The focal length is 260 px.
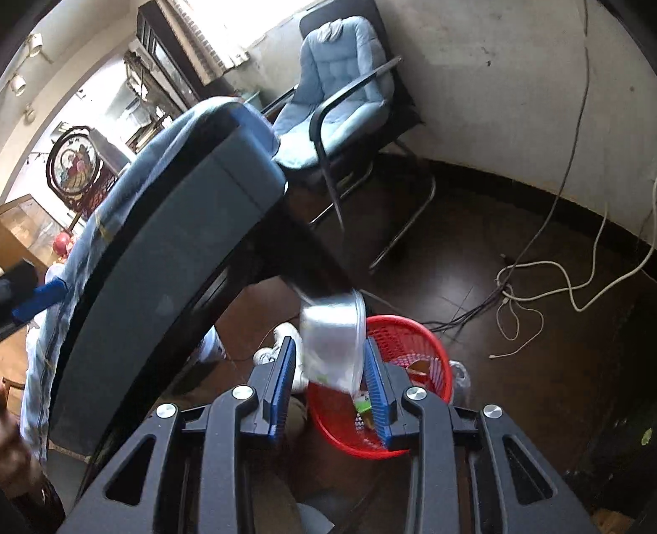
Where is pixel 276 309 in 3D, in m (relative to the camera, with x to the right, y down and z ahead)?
(-0.226, 0.183, 1.098)

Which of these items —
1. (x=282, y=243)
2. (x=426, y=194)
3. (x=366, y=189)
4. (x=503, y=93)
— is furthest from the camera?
(x=366, y=189)

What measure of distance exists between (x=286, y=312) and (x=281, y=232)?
2.731ft

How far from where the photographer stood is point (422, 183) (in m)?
1.107

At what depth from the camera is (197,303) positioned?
232mm

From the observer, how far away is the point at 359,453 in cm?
26.9

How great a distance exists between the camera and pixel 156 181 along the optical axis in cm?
15.9

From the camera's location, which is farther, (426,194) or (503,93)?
(426,194)

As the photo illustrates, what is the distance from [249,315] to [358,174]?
92.4cm

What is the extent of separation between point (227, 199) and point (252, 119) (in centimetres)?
8.2

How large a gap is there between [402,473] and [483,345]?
1.417 ft

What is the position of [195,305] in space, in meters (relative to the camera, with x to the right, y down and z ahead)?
(-0.132, 0.036, 0.229)

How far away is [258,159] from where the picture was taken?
0.699 ft

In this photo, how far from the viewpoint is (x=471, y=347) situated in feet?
2.108

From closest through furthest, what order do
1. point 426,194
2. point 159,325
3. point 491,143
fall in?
point 159,325 → point 491,143 → point 426,194

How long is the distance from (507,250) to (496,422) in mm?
898

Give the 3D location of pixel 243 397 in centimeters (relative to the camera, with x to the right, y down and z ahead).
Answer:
(-2.7, 4.1, 7.2)

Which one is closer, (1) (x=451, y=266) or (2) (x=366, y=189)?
(1) (x=451, y=266)

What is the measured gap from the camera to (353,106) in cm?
73.3

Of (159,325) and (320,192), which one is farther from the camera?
(320,192)

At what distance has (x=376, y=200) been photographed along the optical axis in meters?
1.183

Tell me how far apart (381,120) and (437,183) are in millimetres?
542

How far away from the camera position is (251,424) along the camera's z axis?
6.4 cm
